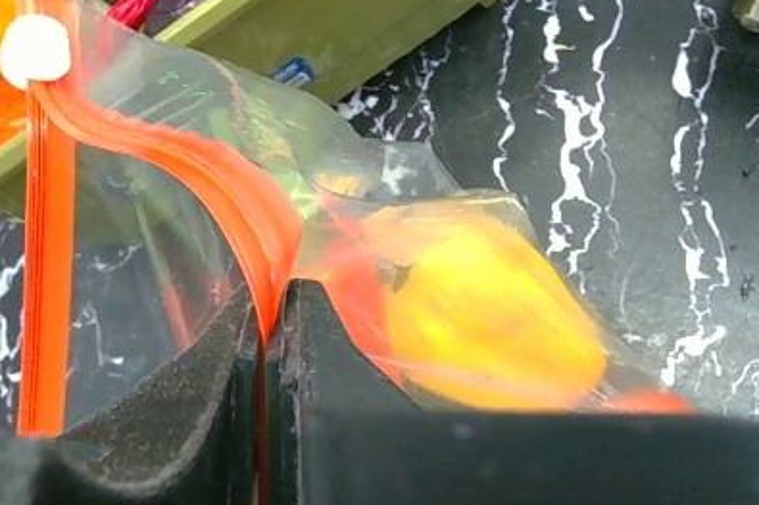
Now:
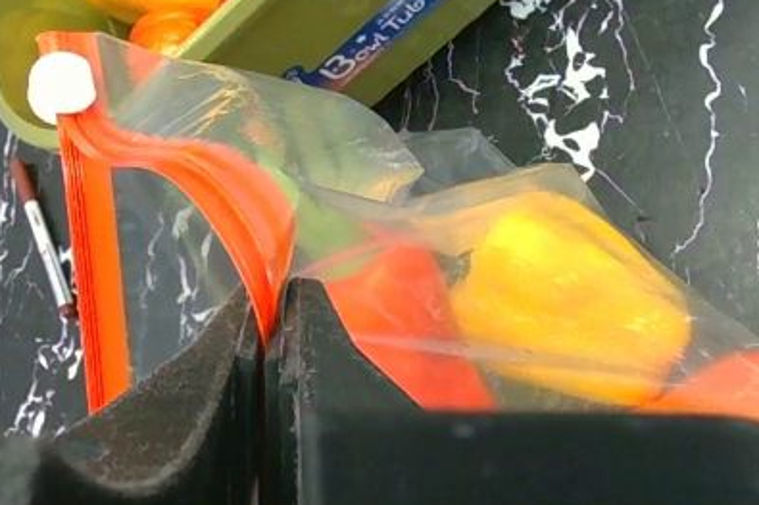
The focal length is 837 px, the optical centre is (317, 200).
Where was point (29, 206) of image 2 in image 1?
out of view
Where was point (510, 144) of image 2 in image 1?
hidden
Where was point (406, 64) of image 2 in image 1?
hidden
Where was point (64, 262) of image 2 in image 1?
out of view
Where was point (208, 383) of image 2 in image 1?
on the gripper
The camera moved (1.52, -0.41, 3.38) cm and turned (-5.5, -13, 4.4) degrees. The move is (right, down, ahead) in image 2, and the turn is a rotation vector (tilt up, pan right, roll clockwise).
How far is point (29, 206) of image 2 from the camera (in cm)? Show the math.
Same point in image 1: out of view, so can't triangulate
Estimated depth ≈ 62.1 cm
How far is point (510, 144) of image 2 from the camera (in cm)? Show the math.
Same point in image 1: hidden, so can't triangulate
Estimated depth ≈ 42.5 cm
